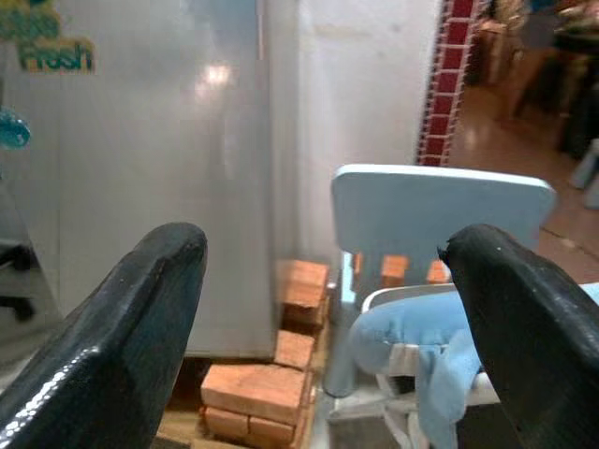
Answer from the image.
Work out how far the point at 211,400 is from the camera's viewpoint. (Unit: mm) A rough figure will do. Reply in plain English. Depth: 791 millimeters.
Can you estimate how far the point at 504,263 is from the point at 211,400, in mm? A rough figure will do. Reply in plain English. It comes to 840 millimeters.
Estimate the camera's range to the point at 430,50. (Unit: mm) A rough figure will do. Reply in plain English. Its depth is about 848 millimeters.
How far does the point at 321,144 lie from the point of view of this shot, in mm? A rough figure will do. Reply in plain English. Depth: 1003 millimeters.
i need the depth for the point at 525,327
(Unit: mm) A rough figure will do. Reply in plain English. Depth: 70 millimeters.
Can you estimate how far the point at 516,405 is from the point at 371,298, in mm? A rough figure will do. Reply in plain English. Straight line: 617 millimeters.
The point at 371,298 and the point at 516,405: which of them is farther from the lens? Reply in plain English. The point at 371,298 lies farther out.
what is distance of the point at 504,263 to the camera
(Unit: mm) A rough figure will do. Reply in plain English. Close to 76 millimeters.
